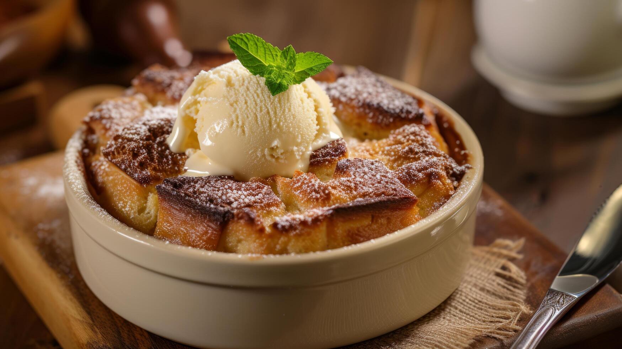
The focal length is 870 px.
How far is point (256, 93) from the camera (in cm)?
28.2
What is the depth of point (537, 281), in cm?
30.8
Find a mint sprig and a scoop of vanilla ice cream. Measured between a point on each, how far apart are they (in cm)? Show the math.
Mint sprig: at (275, 62), depth ≈ 28.4 cm
Scoop of vanilla ice cream: at (250, 125), depth ≈ 28.0 cm
Offset across the image ≈ 2.2 cm
Depth offset = 28.4 - 28.0 = 0.4 cm
Distance = √(offset across the image² + depth offset²) = √(2.2² + 0.4²) = 2.2 cm
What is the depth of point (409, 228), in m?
0.262
